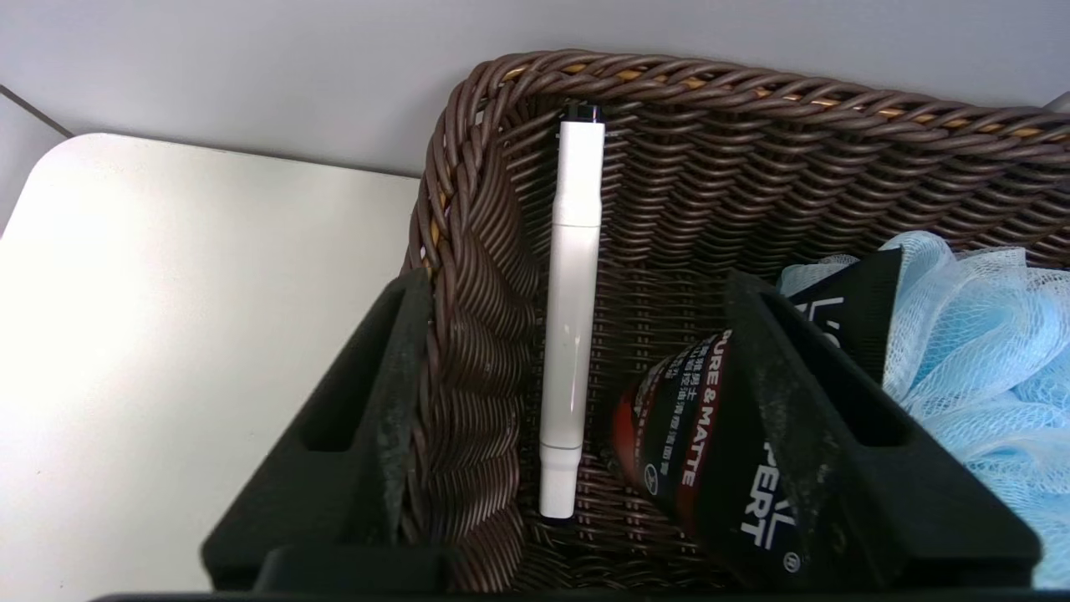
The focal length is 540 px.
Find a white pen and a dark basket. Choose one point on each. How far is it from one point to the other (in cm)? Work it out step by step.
White pen: at (570, 318), depth ≈ 17.4 cm
Dark basket: at (670, 93), depth ≈ 16.2 cm
Offset across the image ≈ 7.4 cm
Depth offset = 17.4 − 16.2 = 1.2 cm
Distance = √(offset across the image² + depth offset²) = √(7.4² + 1.2²) = 7.5 cm
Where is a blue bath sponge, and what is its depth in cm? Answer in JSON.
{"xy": [979, 334], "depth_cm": 13.0}
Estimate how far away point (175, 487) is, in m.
0.23
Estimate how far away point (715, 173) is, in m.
0.19
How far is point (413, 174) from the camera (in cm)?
27.5
